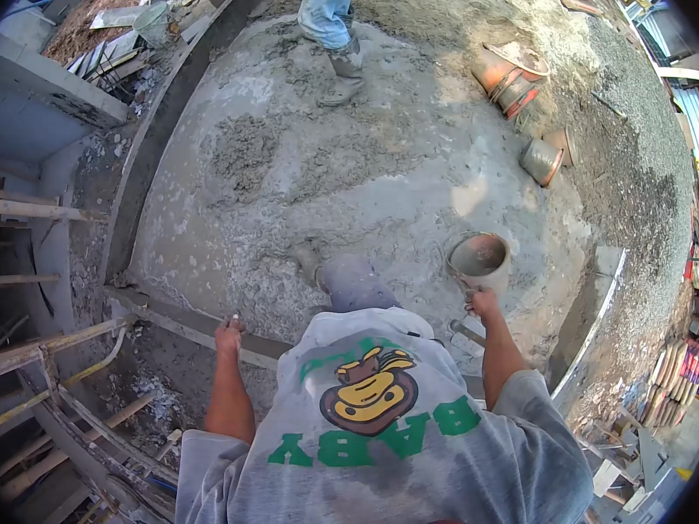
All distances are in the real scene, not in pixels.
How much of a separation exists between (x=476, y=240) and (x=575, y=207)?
0.87 metres

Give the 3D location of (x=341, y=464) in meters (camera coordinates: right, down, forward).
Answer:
(-0.005, 0.162, 0.171)

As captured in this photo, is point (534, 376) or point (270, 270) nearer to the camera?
point (534, 376)

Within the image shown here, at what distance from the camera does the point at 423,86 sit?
113.3 cm

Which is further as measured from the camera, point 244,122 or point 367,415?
point 244,122

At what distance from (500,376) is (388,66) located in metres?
1.43

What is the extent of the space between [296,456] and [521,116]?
1.69 metres

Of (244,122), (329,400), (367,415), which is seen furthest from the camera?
(244,122)

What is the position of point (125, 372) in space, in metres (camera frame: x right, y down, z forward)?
(-1.437, 0.724, 1.182)

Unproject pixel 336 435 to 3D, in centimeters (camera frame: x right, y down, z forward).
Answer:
(-1.0, 15.7, 20.8)

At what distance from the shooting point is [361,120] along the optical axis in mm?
1162

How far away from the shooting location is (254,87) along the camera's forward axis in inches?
40.05

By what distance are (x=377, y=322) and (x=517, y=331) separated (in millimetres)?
1144

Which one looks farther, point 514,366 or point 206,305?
point 206,305

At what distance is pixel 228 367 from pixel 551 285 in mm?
1558

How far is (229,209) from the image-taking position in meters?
1.07

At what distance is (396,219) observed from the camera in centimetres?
119.6

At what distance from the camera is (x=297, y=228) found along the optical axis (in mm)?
1140

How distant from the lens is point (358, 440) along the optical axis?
198mm

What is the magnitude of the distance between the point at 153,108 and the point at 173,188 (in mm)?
410

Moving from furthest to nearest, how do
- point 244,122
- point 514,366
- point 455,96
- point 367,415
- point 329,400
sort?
point 455,96 > point 244,122 > point 514,366 > point 329,400 > point 367,415

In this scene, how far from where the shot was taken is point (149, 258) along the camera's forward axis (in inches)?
41.37

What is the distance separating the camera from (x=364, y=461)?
17.1 centimetres
